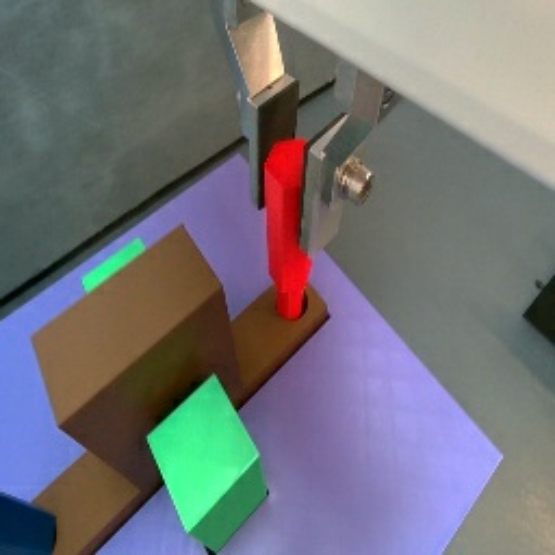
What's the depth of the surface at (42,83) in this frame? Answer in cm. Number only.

28.5

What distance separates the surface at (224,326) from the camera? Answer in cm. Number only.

13.3

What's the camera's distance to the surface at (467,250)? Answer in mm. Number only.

291

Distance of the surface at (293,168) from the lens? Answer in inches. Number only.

5.3

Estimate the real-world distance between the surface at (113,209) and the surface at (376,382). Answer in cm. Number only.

25.8

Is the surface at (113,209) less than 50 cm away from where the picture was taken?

yep

